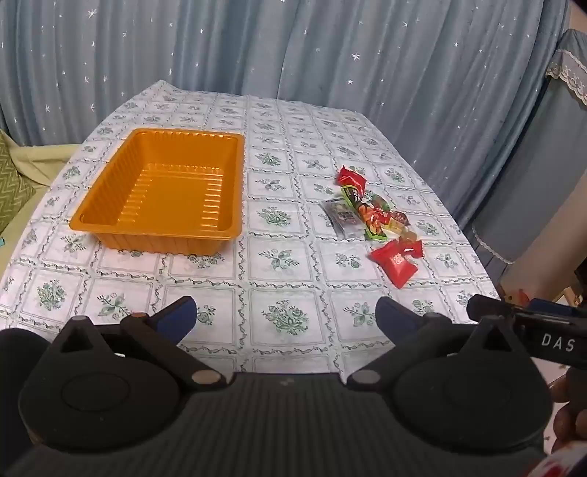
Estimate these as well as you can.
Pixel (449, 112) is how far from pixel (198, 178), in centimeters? Approx. 119.6 cm.
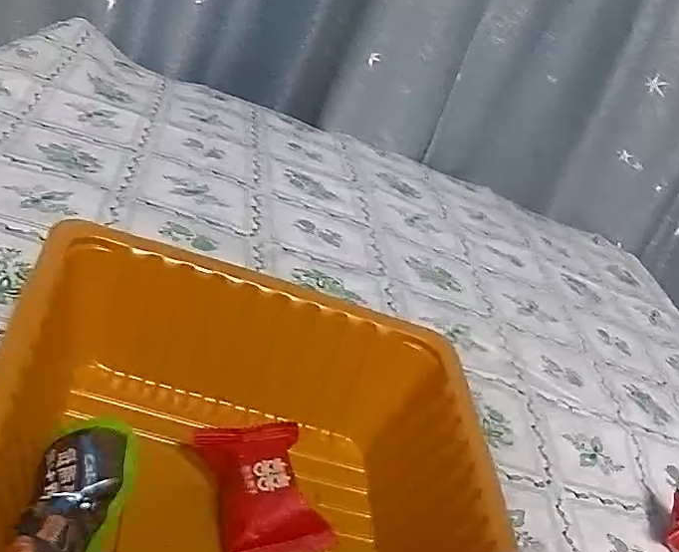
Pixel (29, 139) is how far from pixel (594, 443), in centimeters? Approx. 48.2 cm.
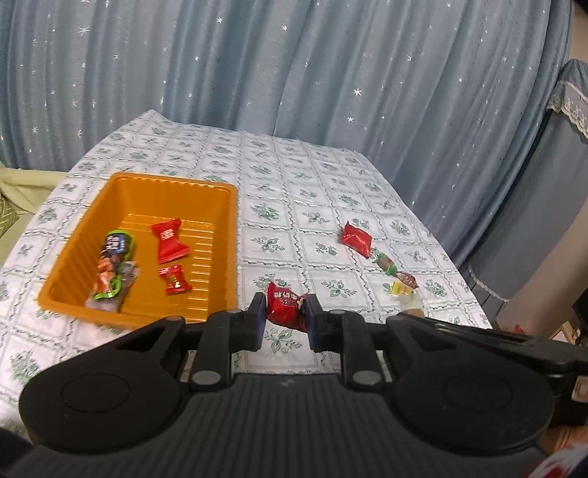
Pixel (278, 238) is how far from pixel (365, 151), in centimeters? Approx. 70.7 cm.
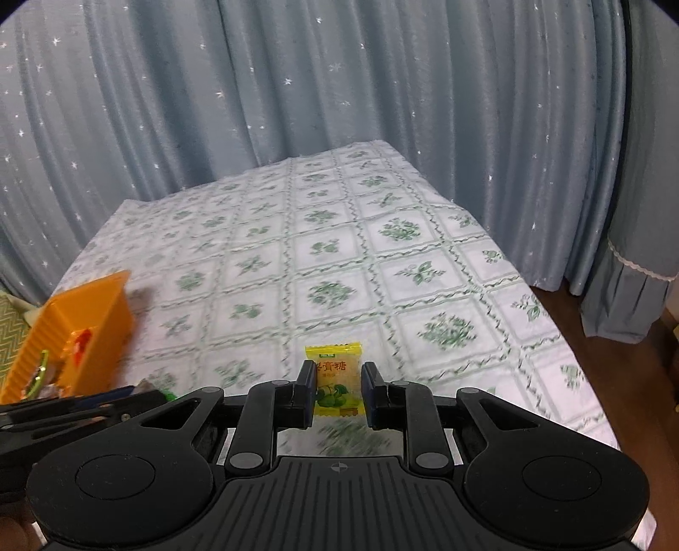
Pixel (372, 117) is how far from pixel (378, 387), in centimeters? Approx. 80.1 cm.
